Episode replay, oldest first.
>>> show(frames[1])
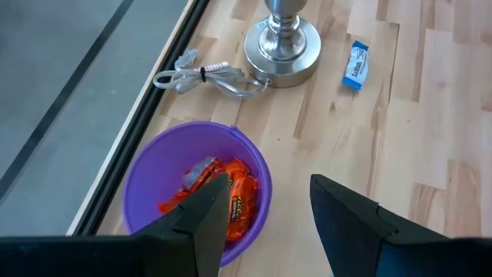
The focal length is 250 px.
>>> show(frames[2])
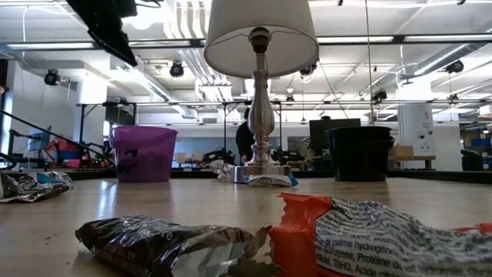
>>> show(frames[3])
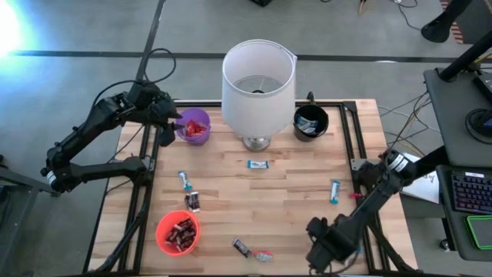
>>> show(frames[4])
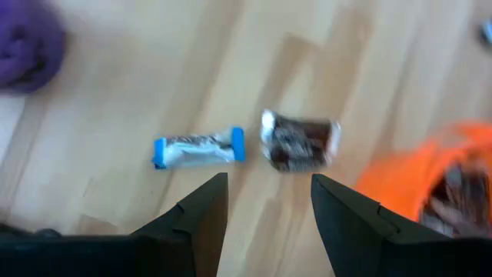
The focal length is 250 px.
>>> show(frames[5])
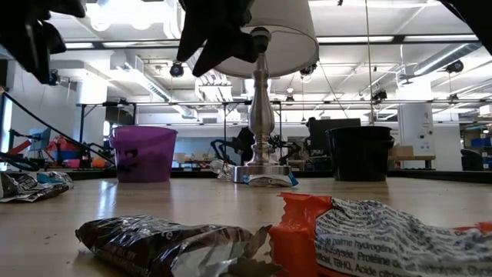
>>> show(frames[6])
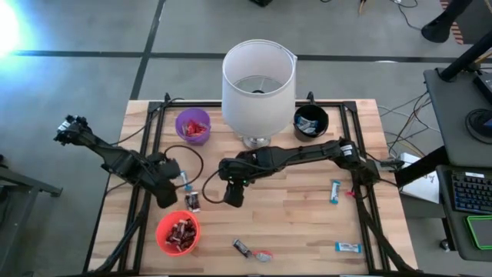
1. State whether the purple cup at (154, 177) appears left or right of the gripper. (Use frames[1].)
left
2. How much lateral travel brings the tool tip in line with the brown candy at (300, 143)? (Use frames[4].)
right: 40 millimeters
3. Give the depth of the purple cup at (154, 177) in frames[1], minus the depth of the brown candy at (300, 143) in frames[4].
46 millimeters
